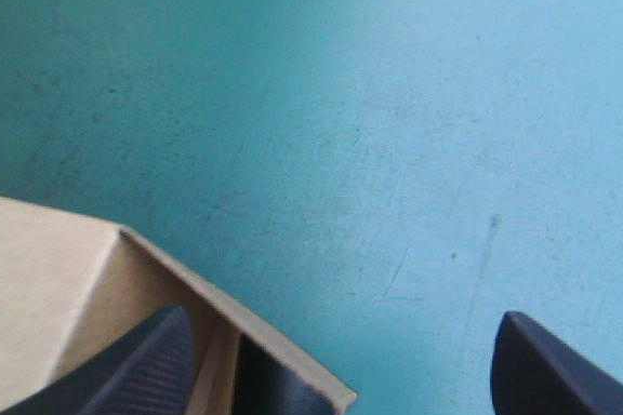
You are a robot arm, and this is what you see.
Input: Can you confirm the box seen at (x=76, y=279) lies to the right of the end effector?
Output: no
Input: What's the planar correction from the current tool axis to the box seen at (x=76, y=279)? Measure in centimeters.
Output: left: 9.5 cm, then down: 2.0 cm
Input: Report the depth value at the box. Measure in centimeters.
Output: 19.5 cm
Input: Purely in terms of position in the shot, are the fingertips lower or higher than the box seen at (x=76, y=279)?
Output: lower
